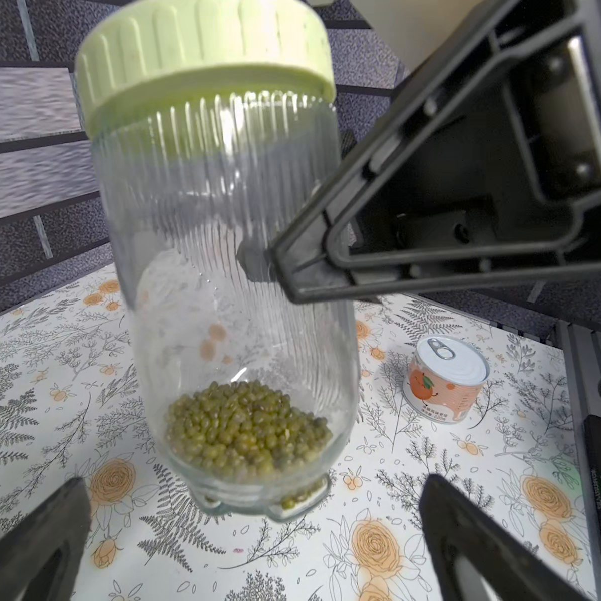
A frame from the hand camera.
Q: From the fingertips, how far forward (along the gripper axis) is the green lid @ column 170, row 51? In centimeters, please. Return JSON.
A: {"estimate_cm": 3.0}
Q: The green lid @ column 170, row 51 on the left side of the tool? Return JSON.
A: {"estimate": true}
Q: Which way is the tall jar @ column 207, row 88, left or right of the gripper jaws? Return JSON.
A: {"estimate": "left"}
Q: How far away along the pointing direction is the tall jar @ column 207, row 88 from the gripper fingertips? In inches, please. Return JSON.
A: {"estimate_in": 1.1}
